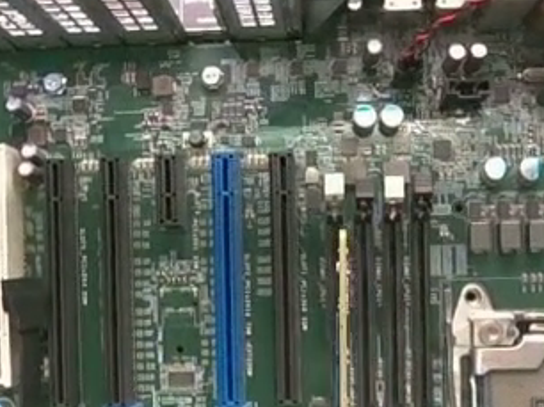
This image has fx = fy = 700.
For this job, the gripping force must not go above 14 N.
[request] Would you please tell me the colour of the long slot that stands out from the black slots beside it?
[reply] The slot that stands out is blue.
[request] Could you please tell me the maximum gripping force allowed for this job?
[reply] 14 N
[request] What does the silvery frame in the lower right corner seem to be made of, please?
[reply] Metal
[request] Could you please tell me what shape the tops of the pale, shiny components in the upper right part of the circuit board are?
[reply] Their tops are round.
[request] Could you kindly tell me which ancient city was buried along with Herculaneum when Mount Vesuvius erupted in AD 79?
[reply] The city of Pompeii was buried in that eruption.
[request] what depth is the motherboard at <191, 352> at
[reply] 25.5 centimeters.
